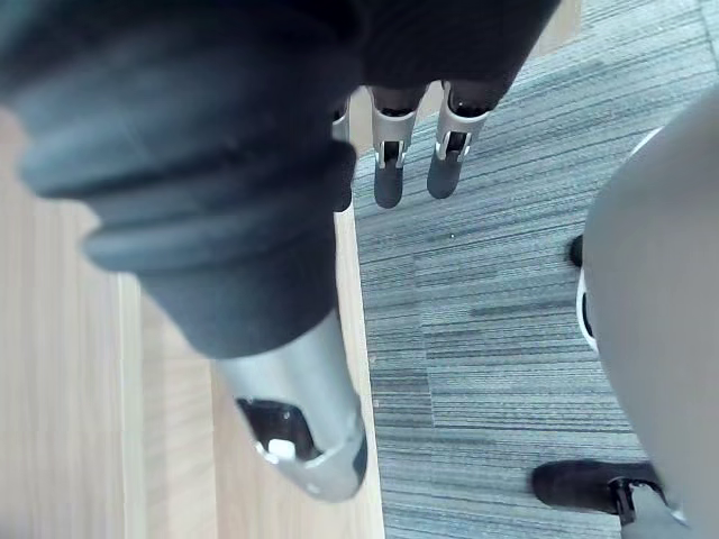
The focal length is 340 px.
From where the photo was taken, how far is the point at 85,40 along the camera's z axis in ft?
0.111

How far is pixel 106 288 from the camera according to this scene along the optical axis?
0.289m

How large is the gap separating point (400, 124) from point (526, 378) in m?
0.521

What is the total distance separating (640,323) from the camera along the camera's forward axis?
0.423 ft

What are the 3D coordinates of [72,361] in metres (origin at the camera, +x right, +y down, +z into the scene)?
(-0.247, 0.069, 0.304)

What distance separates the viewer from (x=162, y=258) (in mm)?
44

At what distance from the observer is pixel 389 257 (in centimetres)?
66.0

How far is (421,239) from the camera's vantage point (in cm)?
63.2

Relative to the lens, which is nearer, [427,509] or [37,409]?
[37,409]

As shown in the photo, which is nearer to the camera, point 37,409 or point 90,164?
point 90,164

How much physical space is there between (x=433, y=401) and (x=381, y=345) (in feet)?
0.446

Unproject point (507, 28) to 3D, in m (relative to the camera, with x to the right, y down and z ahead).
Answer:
(0.030, -0.048, 0.064)

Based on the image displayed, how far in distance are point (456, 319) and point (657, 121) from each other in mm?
409

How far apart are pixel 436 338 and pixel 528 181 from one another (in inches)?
11.97

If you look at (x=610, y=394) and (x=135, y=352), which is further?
(x=610, y=394)

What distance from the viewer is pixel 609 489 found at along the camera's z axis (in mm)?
469

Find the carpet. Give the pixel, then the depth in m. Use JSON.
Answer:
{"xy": [494, 292], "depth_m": 0.570}

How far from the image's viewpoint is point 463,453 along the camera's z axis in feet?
1.901
